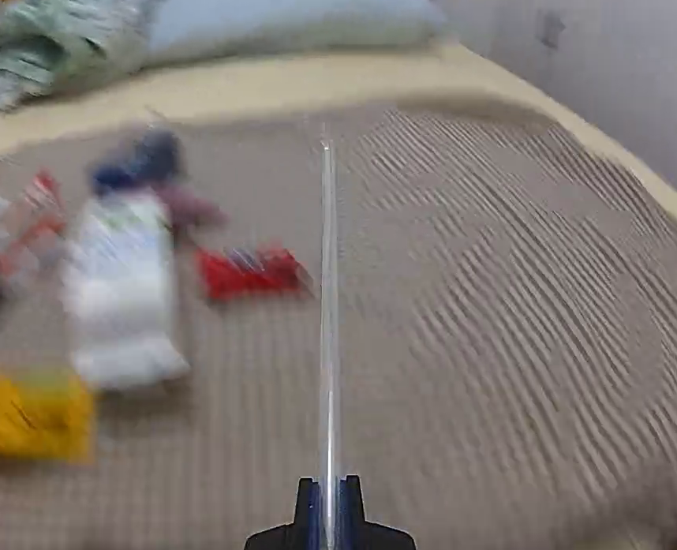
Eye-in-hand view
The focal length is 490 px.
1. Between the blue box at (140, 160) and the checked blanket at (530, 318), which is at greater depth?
The blue box.
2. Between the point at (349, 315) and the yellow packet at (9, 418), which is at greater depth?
The point at (349, 315).
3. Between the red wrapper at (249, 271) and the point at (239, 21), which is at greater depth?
The point at (239, 21).
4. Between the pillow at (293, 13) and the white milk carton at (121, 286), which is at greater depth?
The pillow.
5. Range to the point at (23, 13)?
90.0 cm.
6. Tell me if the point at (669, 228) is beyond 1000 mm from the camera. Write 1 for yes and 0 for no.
0
